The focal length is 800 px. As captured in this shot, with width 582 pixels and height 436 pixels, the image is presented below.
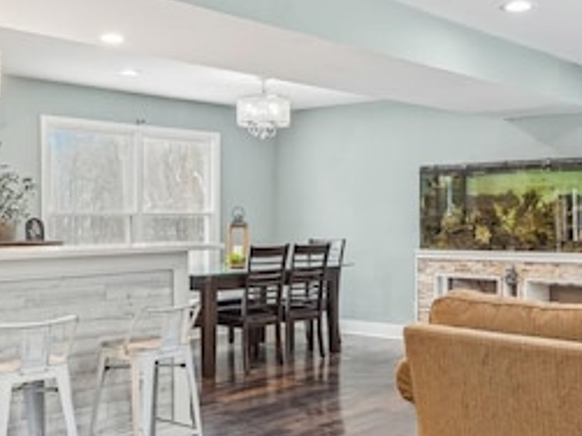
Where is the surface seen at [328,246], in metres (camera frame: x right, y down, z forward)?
(0.34, 0.26, 7.03)

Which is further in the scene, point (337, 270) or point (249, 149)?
point (249, 149)

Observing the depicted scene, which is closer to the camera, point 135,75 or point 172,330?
point 172,330

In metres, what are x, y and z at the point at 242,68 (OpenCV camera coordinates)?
(-0.28, -0.91, 4.91)

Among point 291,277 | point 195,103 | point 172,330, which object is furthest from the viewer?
point 195,103

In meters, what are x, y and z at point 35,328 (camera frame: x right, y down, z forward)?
(-1.04, 0.46, 3.41)

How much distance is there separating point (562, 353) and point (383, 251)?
5520 millimetres

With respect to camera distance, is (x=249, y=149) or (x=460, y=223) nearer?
(x=460, y=223)

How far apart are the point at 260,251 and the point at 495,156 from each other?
8.12 feet

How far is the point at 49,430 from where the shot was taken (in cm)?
397

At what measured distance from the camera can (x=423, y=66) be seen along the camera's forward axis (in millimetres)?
4763

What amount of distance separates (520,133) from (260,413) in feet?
12.3

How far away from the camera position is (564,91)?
6.00 metres

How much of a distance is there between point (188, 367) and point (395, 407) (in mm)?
1745

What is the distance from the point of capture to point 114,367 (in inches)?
161

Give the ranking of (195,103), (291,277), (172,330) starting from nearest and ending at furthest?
(172,330), (291,277), (195,103)

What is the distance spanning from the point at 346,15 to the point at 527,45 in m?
1.95

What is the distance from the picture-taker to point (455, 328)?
314cm

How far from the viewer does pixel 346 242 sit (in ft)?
27.7

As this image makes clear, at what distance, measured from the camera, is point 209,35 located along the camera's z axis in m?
4.04

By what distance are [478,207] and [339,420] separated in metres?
3.15

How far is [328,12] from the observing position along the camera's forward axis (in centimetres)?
407

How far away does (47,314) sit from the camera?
393cm
